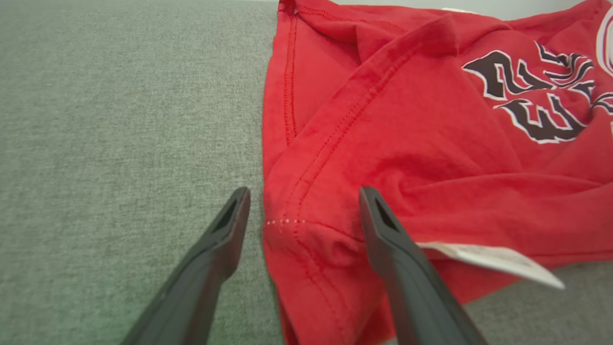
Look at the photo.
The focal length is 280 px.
**Need the camera-distance difference: the spot at <477, 81> minus the spot at <524, 320>. No need to be exact.**
Approx. 7 centimetres.

**Need the camera-distance difference: the spot at <414, 119> minus the spot at <251, 268>. No need to be exact.**
Approx. 4 centimetres.

**Need the camera-distance difference: the spot at <344, 121> minus the spot at <316, 203>. No need to be exact.**
Approx. 3 centimetres.

**Guess how far the spot at <441, 35> is from the lens. No need to be exact.**
Approx. 15 centimetres.

